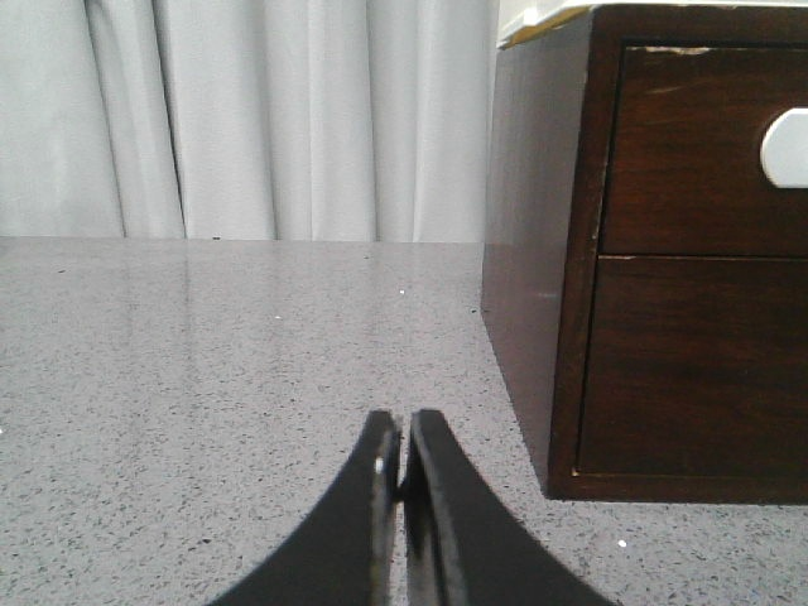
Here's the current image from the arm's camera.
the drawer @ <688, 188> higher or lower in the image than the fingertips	higher
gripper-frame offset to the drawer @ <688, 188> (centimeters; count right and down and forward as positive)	11.3, -1.8, 14.3
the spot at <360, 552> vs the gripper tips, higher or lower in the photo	lower
